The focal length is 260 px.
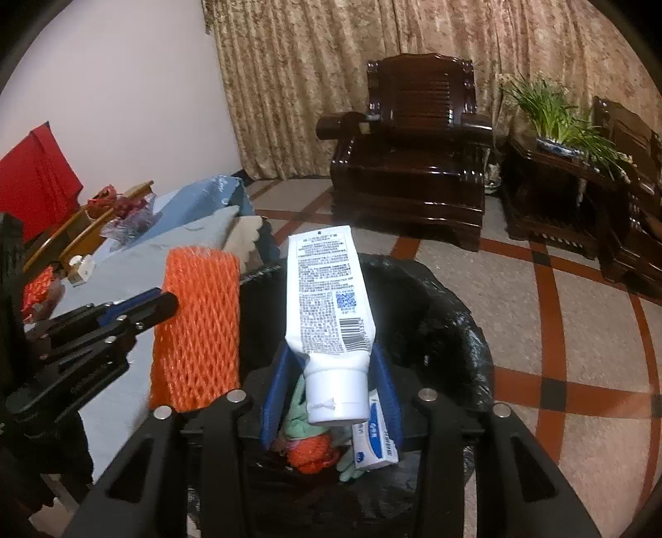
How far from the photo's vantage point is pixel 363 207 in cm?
123.7

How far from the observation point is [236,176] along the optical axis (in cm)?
237.0

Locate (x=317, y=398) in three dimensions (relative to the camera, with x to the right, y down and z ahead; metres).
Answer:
(-0.006, 0.052, 0.105)

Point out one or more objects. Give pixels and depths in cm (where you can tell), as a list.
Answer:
- small box (375, 439)
- white tube (327, 306): 13.3 cm

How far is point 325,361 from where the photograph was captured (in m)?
0.111

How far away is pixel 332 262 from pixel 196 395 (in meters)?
0.123

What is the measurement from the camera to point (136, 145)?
1329 millimetres

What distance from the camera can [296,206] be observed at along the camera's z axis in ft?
5.703

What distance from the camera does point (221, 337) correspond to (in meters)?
0.158

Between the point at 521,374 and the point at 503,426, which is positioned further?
the point at 521,374

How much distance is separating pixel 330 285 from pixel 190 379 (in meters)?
0.110

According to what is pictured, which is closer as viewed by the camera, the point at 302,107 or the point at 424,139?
the point at 424,139

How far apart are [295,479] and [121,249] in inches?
32.99

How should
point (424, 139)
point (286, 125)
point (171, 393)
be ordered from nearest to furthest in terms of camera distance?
point (171, 393), point (424, 139), point (286, 125)

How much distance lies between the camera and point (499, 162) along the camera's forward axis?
126.1cm

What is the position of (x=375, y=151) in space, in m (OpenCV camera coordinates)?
(0.256, -0.755, 1.325)

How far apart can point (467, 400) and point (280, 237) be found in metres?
1.381

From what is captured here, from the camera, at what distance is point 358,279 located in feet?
0.472
